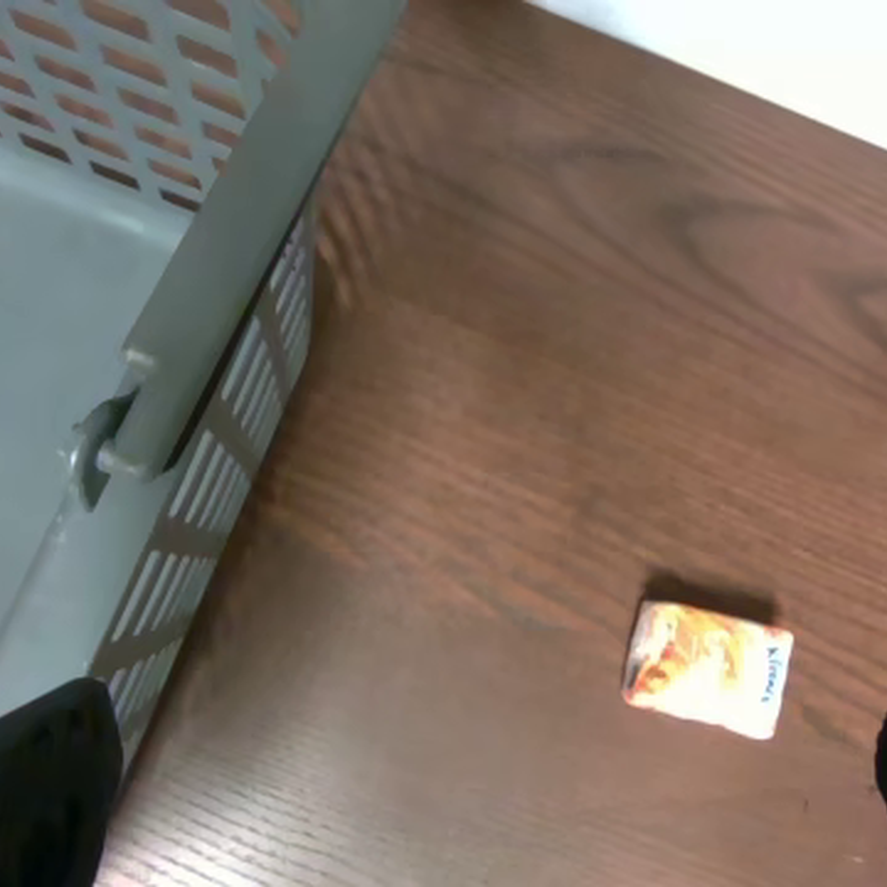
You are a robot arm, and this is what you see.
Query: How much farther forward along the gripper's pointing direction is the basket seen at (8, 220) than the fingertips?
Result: 34.4 cm
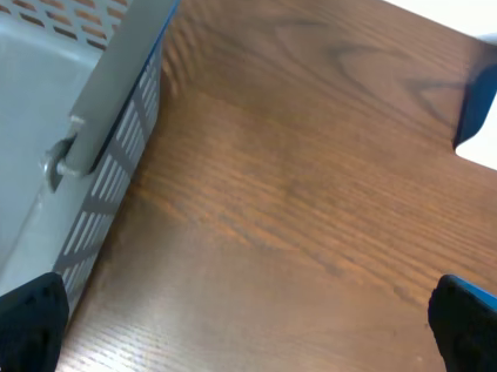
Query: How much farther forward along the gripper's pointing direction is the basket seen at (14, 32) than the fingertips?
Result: 35.7 cm
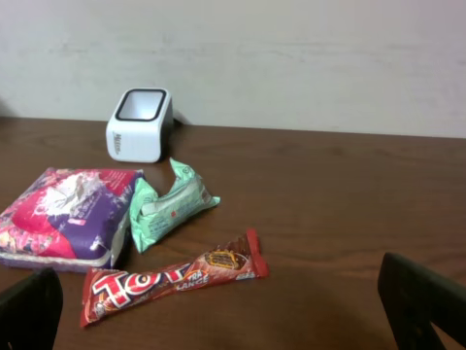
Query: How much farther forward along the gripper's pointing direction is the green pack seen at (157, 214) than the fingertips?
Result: 20.8 cm
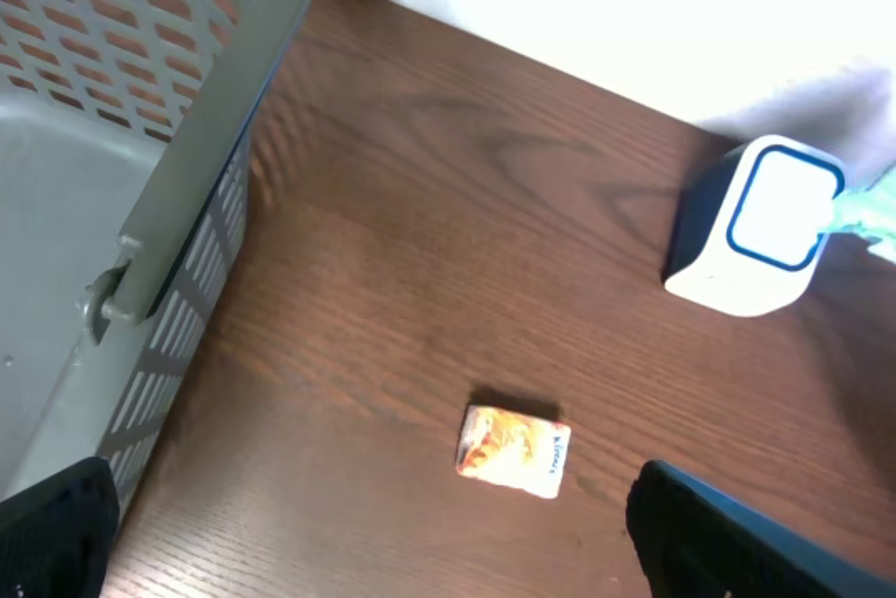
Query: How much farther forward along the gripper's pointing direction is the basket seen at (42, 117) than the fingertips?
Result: 35.6 cm
